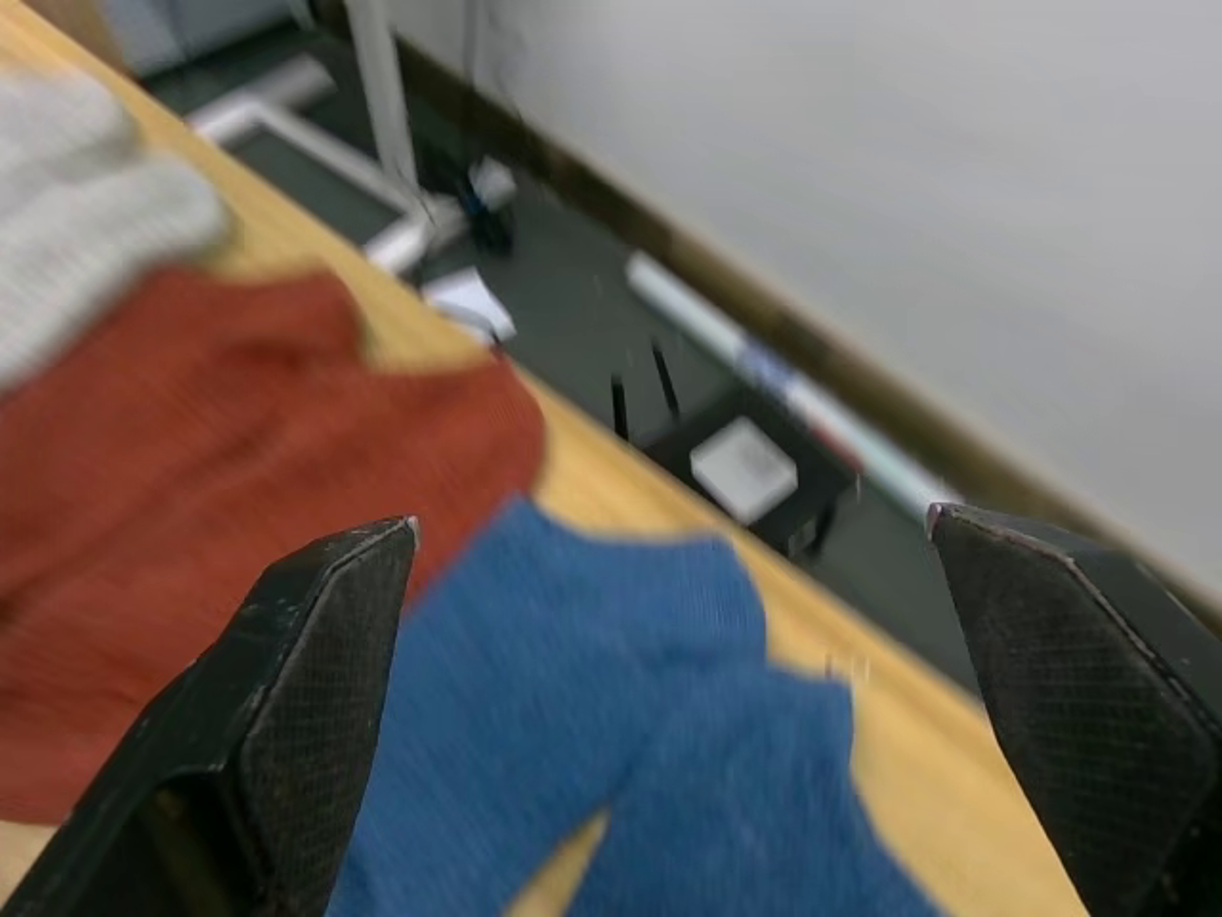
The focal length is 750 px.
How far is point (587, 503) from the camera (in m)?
0.24
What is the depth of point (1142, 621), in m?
0.07
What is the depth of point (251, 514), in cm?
22.2
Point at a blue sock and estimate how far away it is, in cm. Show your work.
Location: (548, 650)
Opposite edges: (415, 611), (599, 805)
Apparent span = √((599 − 415)² + (805 − 611)²) = 267 px
Physical span ≈ 7.3 cm
Depth = focal length × physical span ÷ apparent span = 750 × 7.3 ÷ 267 = 20.5 cm
